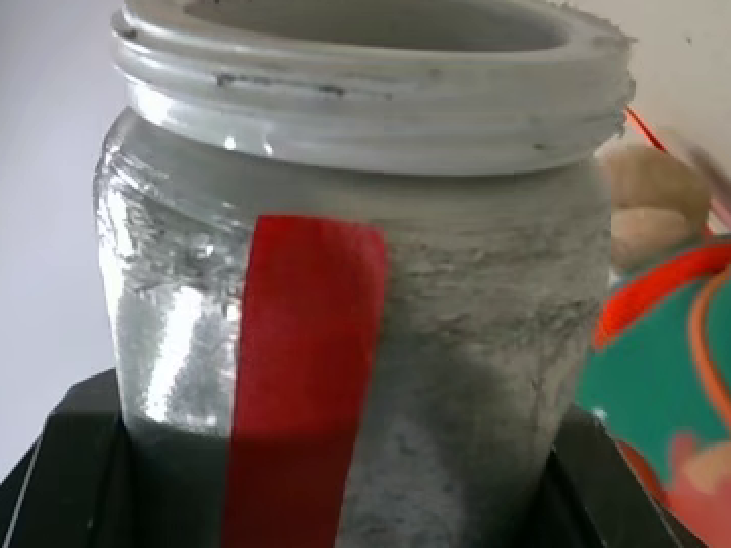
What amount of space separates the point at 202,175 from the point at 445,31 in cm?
3.4

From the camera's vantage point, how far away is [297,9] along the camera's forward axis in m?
0.08

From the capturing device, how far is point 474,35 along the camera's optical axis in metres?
0.08

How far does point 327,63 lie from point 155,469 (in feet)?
0.12

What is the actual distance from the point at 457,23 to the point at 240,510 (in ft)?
0.17

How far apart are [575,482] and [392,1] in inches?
1.93

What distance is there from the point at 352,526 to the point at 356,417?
0.42 inches

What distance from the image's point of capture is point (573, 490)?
7.3cm

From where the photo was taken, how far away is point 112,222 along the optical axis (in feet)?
0.21

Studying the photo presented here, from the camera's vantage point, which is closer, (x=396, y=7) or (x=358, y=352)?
(x=358, y=352)

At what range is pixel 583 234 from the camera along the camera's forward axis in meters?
0.07

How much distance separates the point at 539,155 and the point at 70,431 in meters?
0.05

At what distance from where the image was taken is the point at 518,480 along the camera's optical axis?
70 millimetres

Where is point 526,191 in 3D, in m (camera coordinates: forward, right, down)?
(0.062, 0.012, -0.006)

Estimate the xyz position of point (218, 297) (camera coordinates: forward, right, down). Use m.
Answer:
(0.059, -0.011, 0.002)

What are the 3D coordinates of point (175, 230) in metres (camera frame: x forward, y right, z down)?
(0.060, -0.014, -0.003)

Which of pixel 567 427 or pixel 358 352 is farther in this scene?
pixel 567 427

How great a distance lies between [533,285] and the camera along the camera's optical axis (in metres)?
0.06

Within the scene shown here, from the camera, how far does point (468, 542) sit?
0.07m

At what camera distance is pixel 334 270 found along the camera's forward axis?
5.8cm
